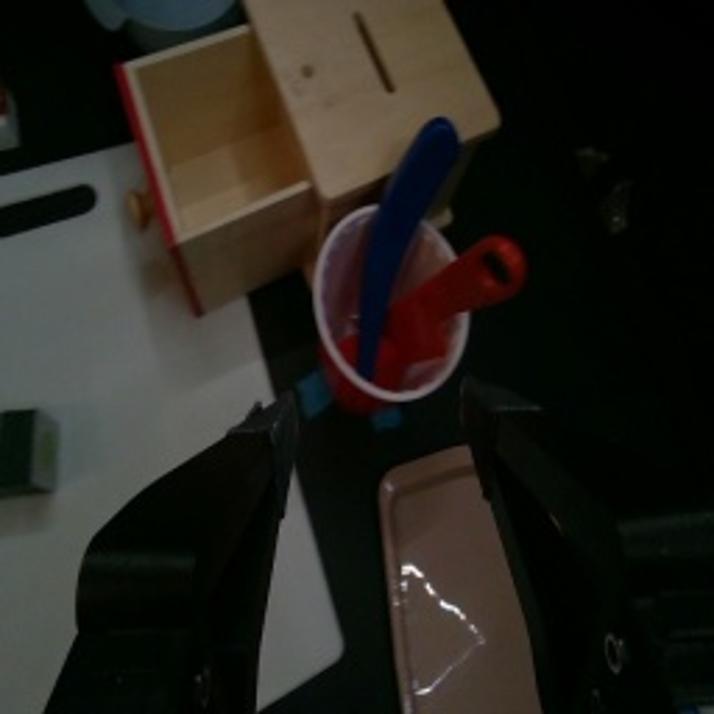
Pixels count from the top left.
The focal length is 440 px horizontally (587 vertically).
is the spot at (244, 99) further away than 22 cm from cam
Yes

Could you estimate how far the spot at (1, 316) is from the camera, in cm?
Roughly 32 cm from the viewpoint.

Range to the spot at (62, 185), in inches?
14 in or so.

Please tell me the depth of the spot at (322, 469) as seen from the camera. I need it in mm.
The spot at (322, 469) sits about 337 mm away.

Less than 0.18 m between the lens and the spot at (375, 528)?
No

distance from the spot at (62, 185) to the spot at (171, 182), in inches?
About 3 in, straight-line.

